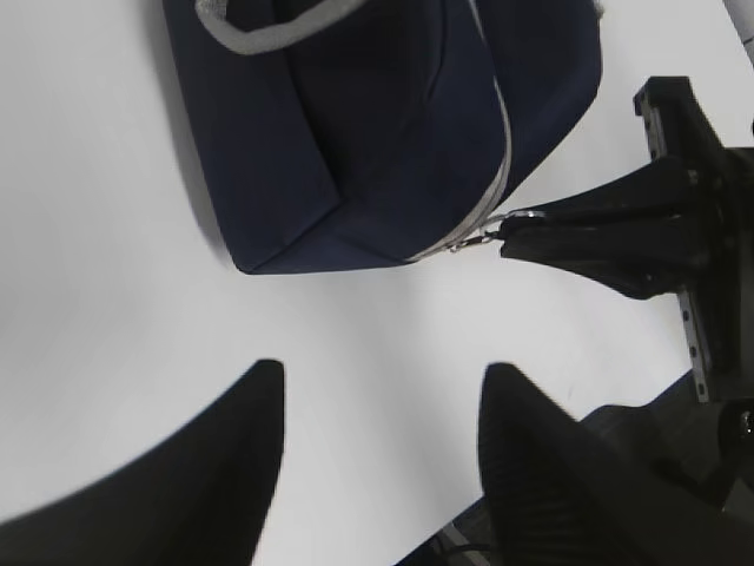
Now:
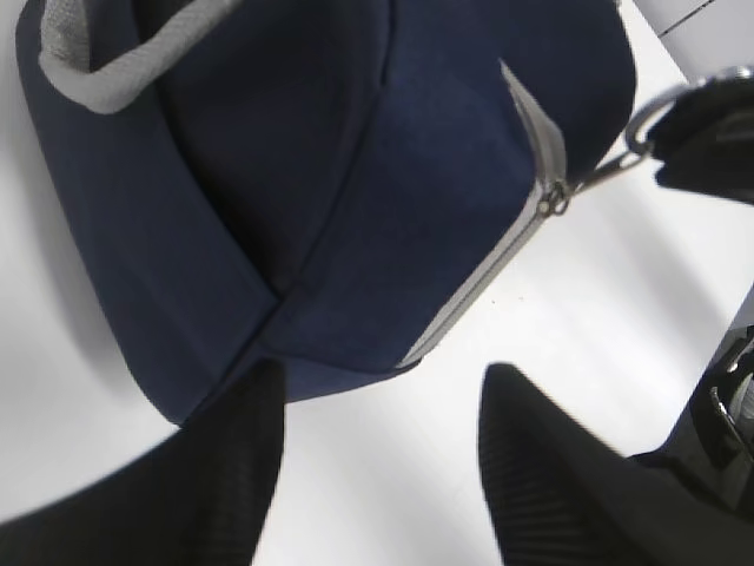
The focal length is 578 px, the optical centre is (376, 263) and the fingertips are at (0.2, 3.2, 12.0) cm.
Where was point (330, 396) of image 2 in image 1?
[356, 272]
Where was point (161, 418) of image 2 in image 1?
[235, 268]
